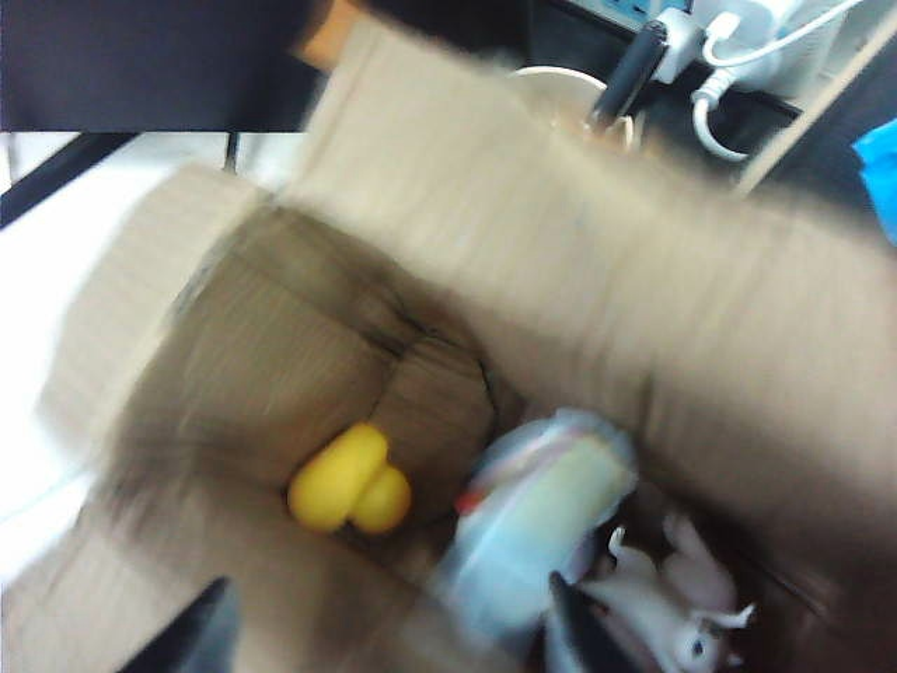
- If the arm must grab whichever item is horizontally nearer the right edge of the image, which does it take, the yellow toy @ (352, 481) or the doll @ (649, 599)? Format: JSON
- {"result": "the doll"}
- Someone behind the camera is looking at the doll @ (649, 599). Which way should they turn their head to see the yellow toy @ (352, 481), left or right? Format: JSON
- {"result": "left"}
